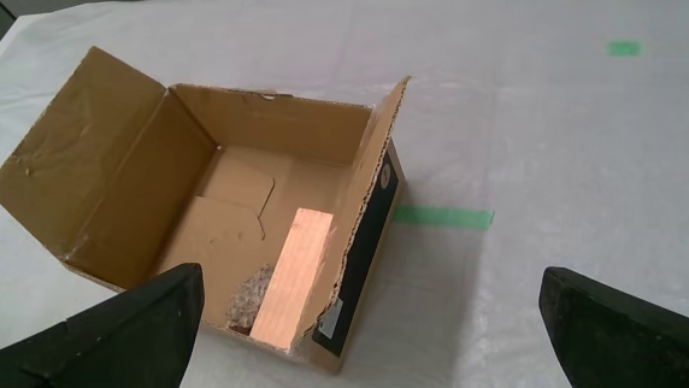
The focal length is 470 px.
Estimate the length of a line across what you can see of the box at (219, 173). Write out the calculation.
True span ≈ 30.7 cm
Endpoints: (43, 113), (385, 231)
Span in pixels = √((385 - 43)² + (231 - 113)²) = 362 px
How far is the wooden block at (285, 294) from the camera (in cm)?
39.7
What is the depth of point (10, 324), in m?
0.514
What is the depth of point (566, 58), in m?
0.486
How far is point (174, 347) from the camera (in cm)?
9.0
